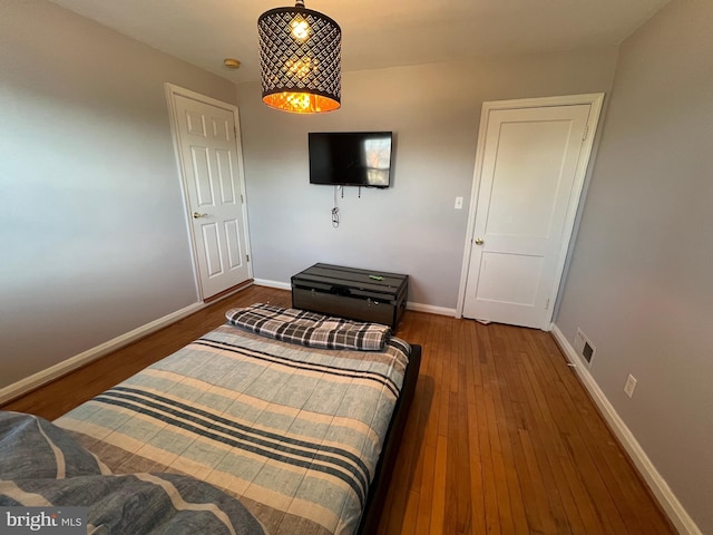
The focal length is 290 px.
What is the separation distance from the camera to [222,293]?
338 centimetres

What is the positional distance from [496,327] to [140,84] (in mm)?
3776

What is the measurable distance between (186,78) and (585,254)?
3.77m

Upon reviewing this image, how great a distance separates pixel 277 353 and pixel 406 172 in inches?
82.3

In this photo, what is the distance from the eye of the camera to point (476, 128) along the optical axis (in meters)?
2.52

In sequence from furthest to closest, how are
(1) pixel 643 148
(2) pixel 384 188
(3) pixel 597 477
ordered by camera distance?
(2) pixel 384 188
(1) pixel 643 148
(3) pixel 597 477

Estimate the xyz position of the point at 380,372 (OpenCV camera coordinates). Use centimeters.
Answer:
(12, 52, 142)

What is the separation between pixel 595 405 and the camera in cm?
186

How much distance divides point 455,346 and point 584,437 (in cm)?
102

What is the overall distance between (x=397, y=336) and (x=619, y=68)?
2.65 metres

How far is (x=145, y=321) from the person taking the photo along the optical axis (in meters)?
2.56

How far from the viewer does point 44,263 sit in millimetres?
1880

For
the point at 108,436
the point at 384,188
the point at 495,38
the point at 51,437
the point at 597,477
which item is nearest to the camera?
the point at 51,437

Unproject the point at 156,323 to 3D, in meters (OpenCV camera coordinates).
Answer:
(-1.85, 0.52, 2.64)

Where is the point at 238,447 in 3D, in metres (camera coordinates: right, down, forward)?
(-0.42, 0.64, 1.01)

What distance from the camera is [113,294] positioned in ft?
7.52

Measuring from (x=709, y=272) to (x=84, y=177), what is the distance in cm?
357

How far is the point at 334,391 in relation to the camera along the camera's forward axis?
1.28 metres

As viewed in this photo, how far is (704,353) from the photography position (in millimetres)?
1187

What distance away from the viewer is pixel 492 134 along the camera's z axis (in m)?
2.48

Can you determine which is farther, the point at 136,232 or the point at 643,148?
the point at 136,232

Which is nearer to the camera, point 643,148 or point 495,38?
point 643,148

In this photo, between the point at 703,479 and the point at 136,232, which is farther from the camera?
the point at 136,232
